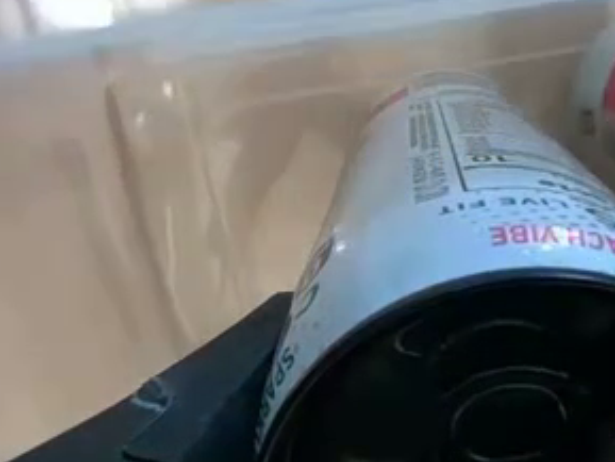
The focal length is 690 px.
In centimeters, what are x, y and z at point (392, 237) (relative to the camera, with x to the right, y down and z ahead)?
(1.0, 0.1, 7.7)

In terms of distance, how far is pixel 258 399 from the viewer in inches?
2.92

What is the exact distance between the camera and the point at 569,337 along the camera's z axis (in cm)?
6.8

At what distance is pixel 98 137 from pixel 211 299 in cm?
6.4

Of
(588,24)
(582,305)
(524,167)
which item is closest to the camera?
(582,305)

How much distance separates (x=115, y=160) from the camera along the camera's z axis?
0.769 ft

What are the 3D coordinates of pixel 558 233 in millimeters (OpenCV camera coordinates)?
(25, 0, 67)

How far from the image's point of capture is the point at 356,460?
66 millimetres

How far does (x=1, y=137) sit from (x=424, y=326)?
199 millimetres

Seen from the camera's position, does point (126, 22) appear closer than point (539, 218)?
No

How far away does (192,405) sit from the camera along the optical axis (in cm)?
6.8

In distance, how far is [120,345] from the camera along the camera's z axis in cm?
25.6

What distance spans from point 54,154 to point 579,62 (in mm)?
172

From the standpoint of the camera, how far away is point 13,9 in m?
0.221

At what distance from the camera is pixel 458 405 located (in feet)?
0.232

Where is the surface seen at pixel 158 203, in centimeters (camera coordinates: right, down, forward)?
(-4.7, -0.9, 23.9)

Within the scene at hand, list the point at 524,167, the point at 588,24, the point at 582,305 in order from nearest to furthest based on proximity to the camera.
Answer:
the point at 582,305 < the point at 524,167 < the point at 588,24

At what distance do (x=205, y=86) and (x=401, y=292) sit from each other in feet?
0.570

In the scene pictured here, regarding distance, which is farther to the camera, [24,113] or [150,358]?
[150,358]

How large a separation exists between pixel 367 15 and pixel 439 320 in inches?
6.64

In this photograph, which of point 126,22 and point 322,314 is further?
point 126,22

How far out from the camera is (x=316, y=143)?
0.231 meters
